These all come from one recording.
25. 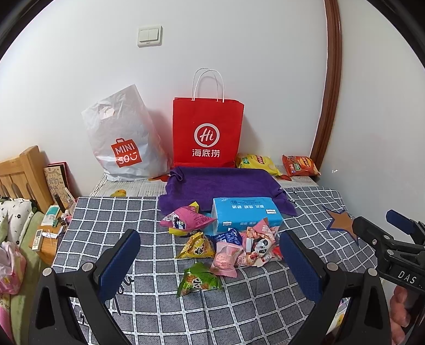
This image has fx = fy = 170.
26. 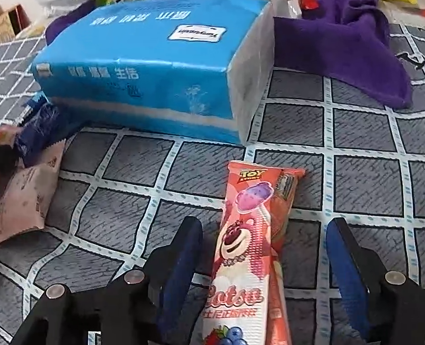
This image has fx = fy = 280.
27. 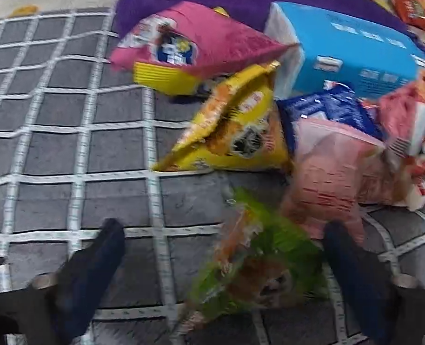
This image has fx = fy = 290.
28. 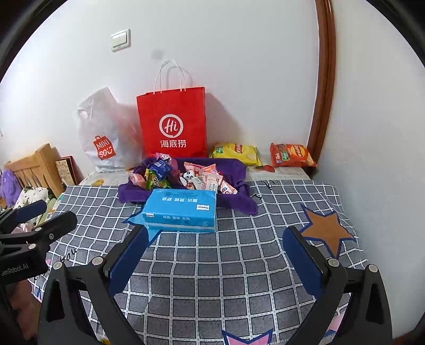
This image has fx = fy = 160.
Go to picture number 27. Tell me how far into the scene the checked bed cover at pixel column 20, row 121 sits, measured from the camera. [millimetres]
approximately 167 mm
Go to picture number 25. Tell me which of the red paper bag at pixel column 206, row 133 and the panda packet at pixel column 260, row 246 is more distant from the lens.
the red paper bag
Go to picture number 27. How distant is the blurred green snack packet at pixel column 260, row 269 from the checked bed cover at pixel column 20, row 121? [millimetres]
approximately 181 mm
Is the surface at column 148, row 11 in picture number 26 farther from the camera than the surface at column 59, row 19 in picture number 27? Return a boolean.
false
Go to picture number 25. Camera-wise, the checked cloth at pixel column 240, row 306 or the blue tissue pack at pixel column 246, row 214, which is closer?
the checked cloth
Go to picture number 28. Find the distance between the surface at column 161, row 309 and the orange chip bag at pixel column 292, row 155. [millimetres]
approximately 640 mm
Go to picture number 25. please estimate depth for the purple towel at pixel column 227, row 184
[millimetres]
approximately 568 mm
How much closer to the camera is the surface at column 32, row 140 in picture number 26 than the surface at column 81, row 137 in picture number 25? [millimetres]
394 mm
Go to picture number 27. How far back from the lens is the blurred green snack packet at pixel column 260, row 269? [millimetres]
approximately 99 mm
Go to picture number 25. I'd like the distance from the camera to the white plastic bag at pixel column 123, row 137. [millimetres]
approximately 460 mm
